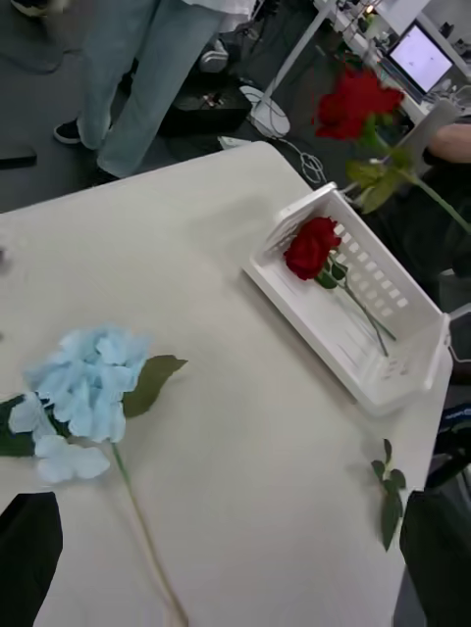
Looking at the surface at (102, 308) and the blue flower at pixel (87, 392), the camera sits closer to the blue flower at pixel (87, 392).
Looking at the surface at (335, 589) and the surface at (264, 86), the camera sits closer to the surface at (335, 589).
Looking at the surface at (337, 557) and the surface at (400, 340), the camera sits closer to the surface at (337, 557).
Looking at the surface at (248, 82) and the surface at (67, 162), the camera sits closer to the surface at (67, 162).
